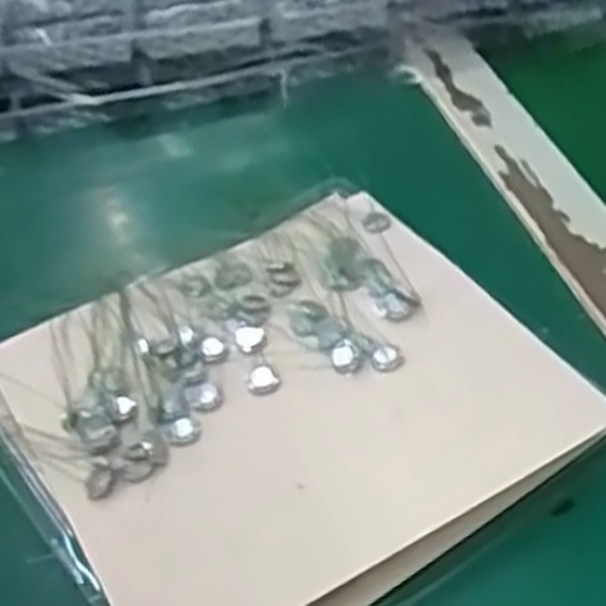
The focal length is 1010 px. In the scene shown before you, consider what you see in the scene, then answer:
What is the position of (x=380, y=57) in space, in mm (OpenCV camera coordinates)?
(46, -139, 604)

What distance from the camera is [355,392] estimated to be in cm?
39.5

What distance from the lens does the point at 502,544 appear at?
1.157ft

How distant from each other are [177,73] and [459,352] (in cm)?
27.7

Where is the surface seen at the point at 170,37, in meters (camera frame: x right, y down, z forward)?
(-0.071, -0.144, 0.596)

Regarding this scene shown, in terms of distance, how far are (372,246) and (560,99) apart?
22.8 cm

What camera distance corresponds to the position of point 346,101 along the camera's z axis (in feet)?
1.979

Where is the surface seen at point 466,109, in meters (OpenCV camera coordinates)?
(0.091, -0.105, 0.566)

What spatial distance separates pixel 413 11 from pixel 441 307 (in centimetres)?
24.1

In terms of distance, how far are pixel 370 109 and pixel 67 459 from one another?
284 millimetres

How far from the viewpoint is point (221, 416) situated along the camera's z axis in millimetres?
401

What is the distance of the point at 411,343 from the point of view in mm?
407

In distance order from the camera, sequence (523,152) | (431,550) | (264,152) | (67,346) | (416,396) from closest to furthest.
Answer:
(431,550) < (416,396) < (67,346) < (523,152) < (264,152)

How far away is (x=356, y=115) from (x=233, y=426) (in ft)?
0.854

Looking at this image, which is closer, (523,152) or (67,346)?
(67,346)

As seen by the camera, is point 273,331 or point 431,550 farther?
point 273,331

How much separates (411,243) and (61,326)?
157 millimetres

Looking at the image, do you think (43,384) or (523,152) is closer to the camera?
(43,384)

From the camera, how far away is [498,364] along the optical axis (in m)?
0.386

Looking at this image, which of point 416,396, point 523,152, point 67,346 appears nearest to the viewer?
point 416,396

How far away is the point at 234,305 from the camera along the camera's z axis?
0.437m

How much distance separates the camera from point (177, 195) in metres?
0.599

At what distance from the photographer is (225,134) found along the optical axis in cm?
60.5
